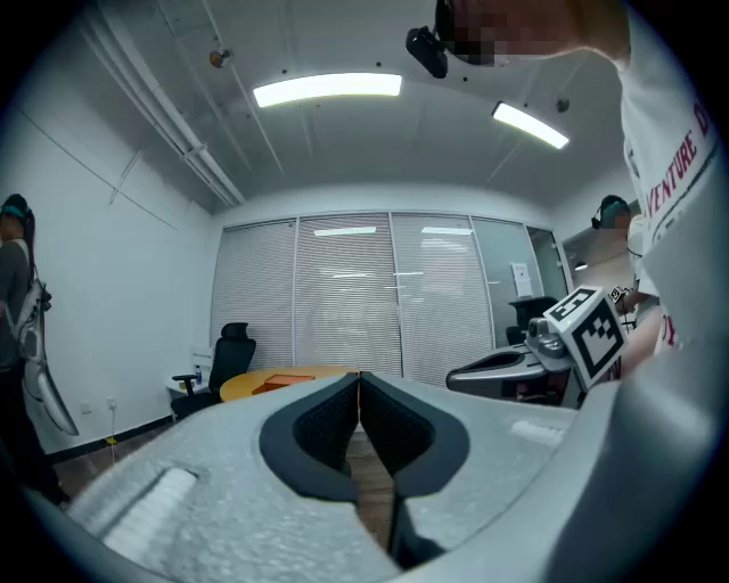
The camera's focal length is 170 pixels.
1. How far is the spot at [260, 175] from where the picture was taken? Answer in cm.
Somewhere near 210.0 cm.
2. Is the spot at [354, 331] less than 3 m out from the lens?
yep
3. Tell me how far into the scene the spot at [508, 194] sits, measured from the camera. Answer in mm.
2122 mm.
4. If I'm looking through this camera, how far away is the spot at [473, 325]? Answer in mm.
1741 mm, roughly.
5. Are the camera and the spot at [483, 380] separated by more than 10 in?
nope
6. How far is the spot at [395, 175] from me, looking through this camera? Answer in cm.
Looks like 210.5 cm.
